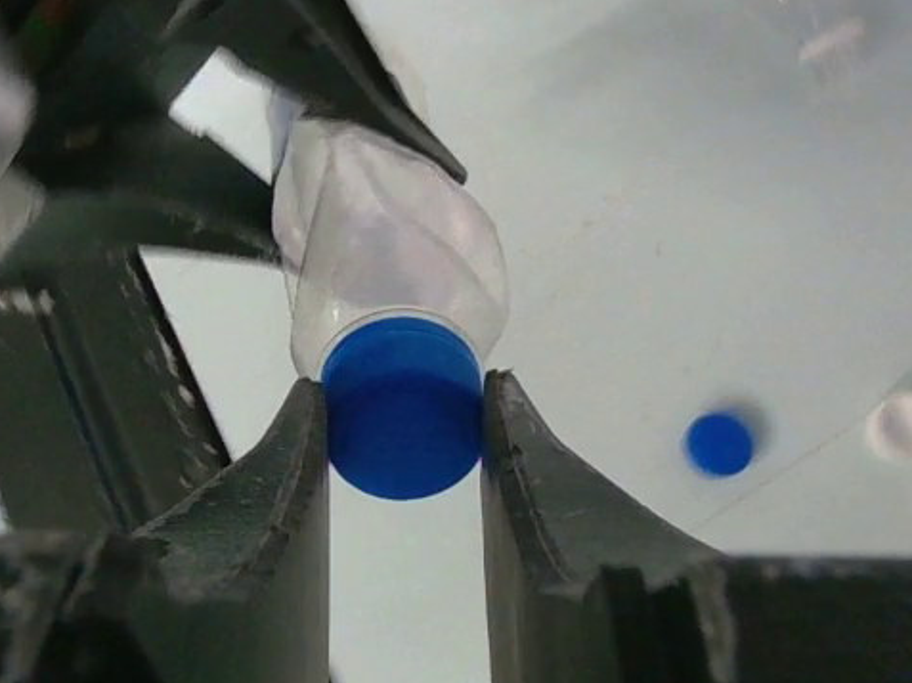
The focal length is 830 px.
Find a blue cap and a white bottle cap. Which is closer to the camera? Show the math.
Blue cap: at (398, 370), depth ~ 13.3 cm
White bottle cap: at (911, 421), depth ~ 37.3 cm
Compare the depths: 13.3 < 37.3
Answer: blue cap
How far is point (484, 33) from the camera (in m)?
0.456
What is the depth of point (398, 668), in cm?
39.2
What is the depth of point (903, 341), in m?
0.386
